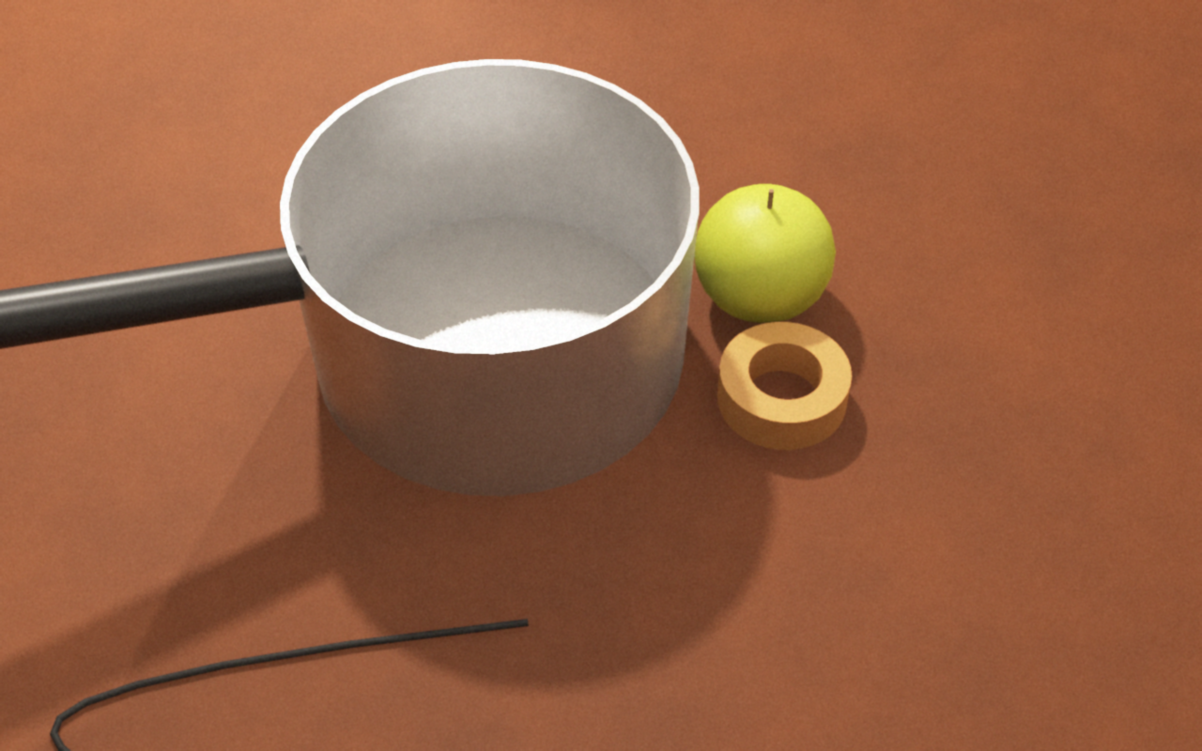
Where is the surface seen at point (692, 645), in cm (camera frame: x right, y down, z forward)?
(3.6, 10.6, 66.5)

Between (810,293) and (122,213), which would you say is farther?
(122,213)

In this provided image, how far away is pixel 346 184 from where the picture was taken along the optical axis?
74.8cm

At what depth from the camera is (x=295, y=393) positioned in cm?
74.6

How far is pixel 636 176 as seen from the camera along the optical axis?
2.480 feet

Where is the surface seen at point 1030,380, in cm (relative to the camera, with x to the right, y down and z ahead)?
(19.0, 0.2, 75.2)

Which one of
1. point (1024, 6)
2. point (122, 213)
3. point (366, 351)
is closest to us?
point (366, 351)

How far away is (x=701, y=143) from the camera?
2.792 feet

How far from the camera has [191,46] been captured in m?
0.90

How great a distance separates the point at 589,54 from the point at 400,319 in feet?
0.69

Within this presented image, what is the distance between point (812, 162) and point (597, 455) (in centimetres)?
21.9

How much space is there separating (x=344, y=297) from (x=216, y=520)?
0.13 metres

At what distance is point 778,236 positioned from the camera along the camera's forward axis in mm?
732

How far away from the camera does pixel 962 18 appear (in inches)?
36.01

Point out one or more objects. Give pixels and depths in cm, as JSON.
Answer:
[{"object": "pot", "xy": [458, 259], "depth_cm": 79.3}]

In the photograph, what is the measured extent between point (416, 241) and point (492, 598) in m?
0.20

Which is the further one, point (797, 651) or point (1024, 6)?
point (1024, 6)

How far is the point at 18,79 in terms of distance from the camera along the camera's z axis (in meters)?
0.88
